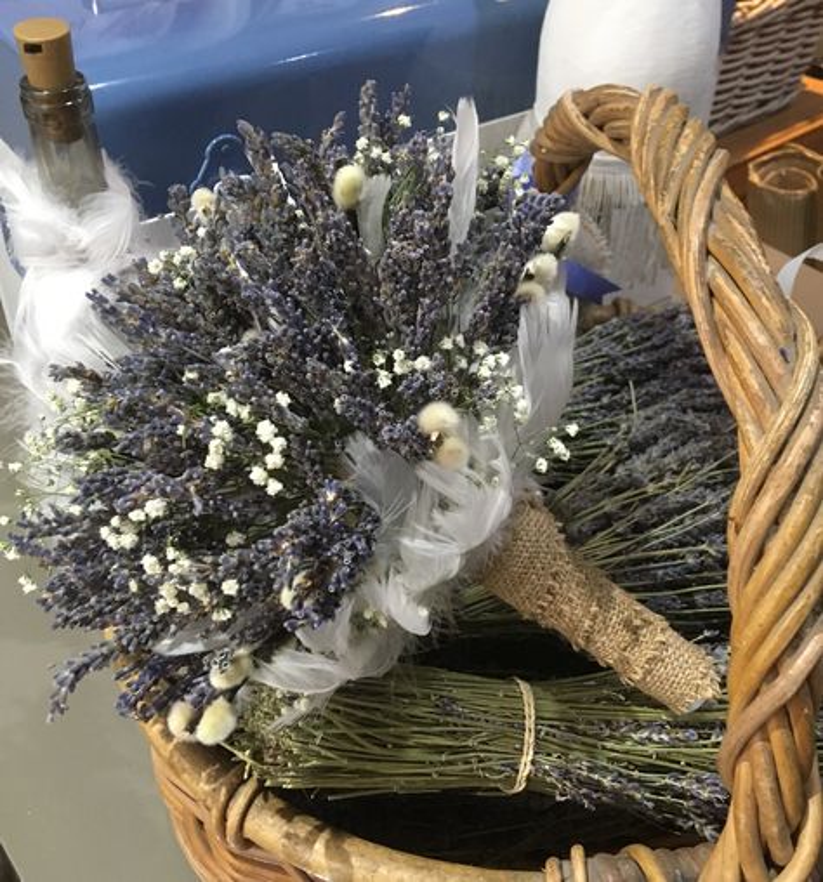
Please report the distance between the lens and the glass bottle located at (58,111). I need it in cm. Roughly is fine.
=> 78
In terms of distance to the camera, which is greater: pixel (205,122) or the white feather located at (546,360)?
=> pixel (205,122)
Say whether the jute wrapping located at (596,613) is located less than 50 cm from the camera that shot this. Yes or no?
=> No.
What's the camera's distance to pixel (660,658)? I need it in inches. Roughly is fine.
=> 26
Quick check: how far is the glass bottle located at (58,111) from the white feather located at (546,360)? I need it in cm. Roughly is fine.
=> 30
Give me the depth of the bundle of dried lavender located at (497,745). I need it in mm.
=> 655
